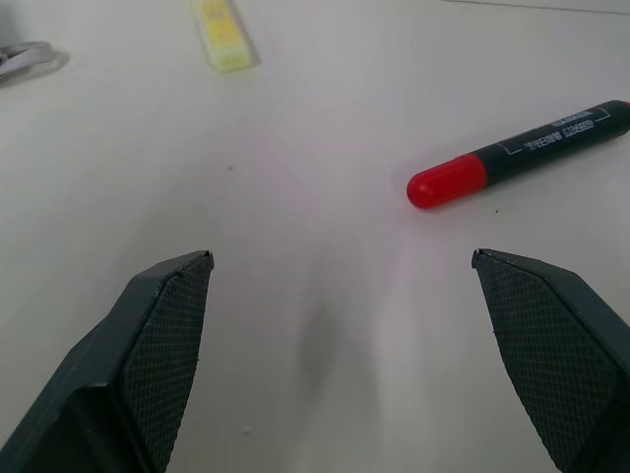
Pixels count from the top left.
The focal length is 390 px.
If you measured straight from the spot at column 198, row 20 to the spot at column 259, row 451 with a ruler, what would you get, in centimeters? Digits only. 26.3
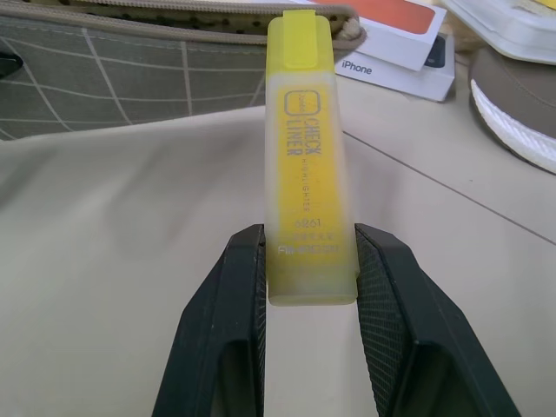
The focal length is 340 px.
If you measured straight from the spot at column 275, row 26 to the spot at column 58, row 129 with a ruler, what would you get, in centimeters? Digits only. 13.8
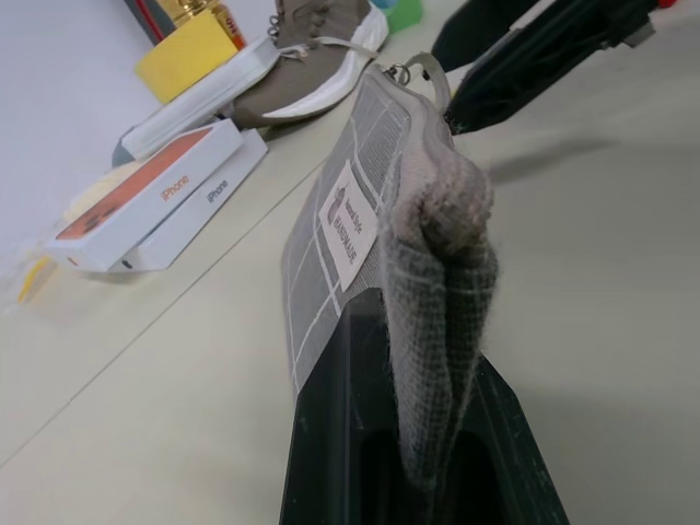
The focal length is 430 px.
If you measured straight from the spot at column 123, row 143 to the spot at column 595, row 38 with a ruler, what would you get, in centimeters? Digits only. 46.5
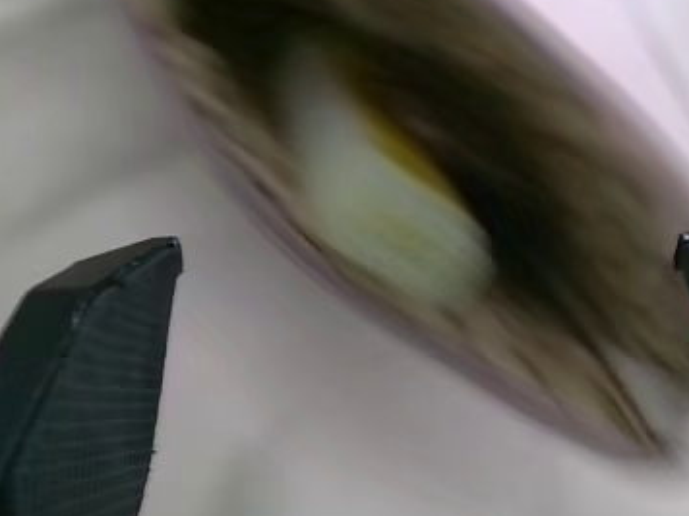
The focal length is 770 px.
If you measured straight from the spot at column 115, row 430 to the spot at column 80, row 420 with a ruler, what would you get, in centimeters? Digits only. 1.0
